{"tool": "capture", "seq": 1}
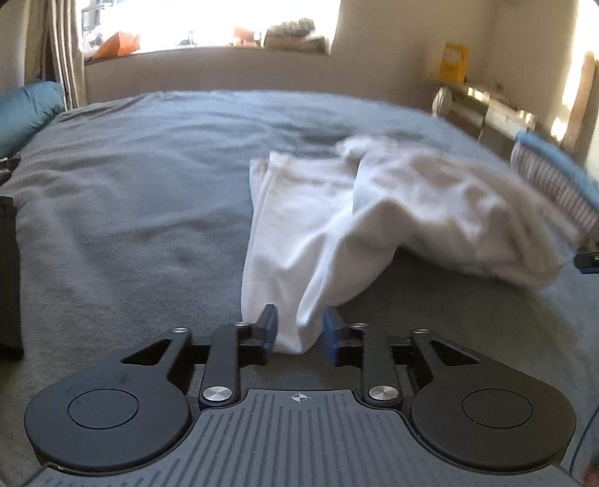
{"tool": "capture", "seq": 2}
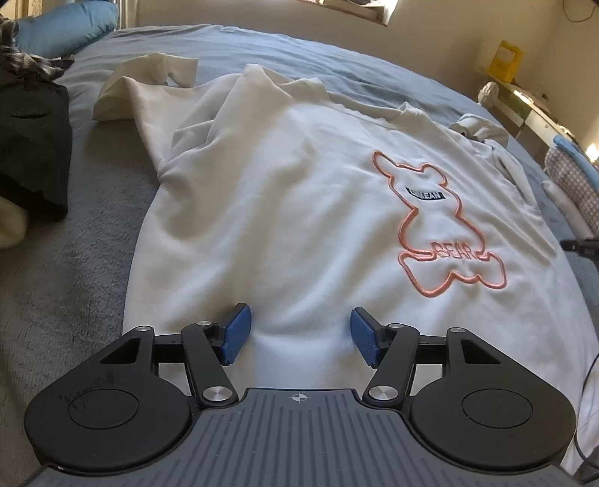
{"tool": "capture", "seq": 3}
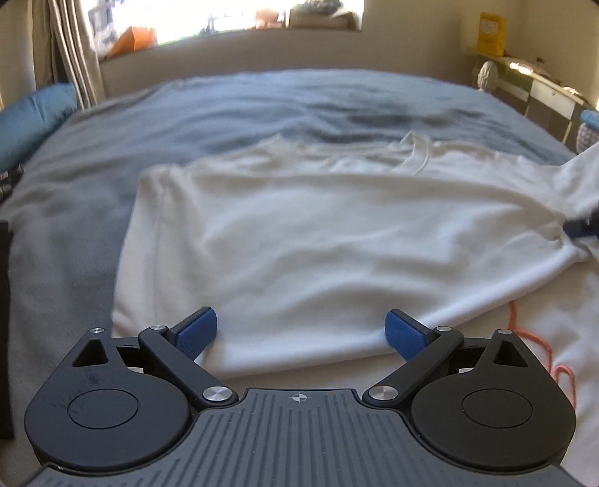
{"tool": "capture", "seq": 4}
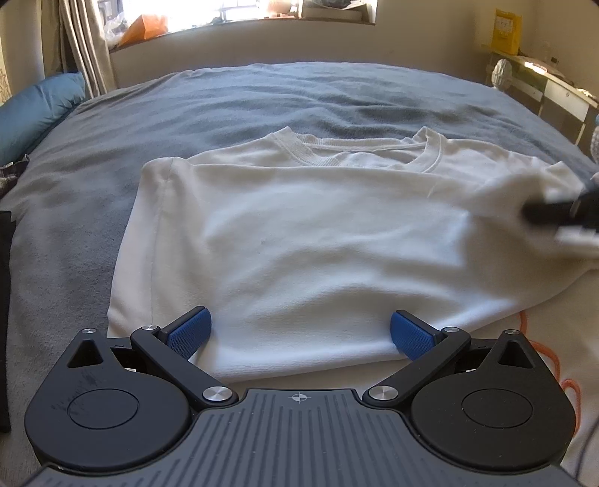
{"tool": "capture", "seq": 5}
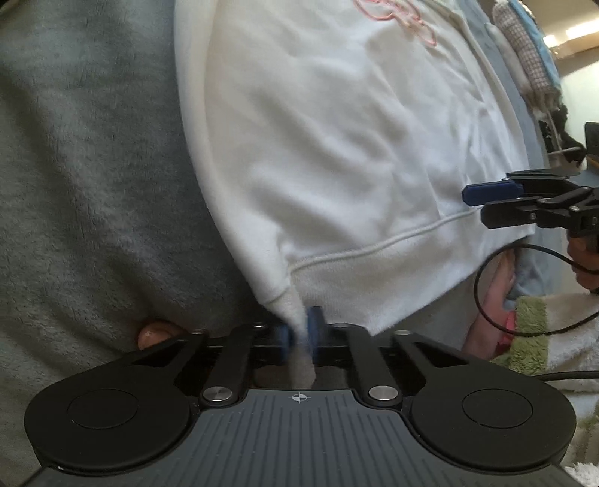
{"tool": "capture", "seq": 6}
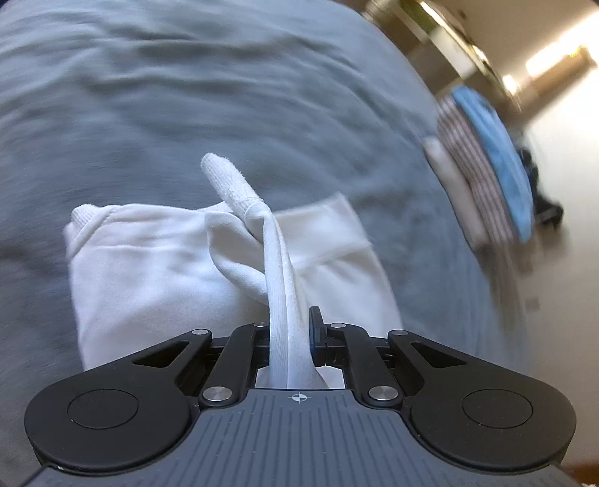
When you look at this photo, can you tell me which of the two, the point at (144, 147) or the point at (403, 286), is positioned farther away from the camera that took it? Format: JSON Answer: {"result": "point at (403, 286)"}
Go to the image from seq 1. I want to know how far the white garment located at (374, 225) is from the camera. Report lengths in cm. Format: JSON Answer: {"result_cm": 18}
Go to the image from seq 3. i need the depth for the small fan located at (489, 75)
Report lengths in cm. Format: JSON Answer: {"result_cm": 76}
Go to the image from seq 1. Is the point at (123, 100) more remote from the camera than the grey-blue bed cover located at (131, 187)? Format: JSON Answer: {"result": true}
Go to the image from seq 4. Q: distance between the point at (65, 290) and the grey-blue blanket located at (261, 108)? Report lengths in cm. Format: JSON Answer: {"result_cm": 35}
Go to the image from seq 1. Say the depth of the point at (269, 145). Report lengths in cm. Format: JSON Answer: {"result_cm": 45}
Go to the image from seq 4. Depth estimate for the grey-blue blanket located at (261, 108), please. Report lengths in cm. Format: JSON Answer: {"result_cm": 38}
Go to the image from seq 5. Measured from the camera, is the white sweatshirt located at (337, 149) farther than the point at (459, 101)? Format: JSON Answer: {"result": false}
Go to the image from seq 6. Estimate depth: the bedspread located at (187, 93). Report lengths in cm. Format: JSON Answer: {"result_cm": 26}
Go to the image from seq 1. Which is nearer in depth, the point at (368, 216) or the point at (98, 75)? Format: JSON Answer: {"result": "point at (368, 216)"}
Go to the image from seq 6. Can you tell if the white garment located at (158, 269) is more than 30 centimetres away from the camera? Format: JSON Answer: {"result": false}
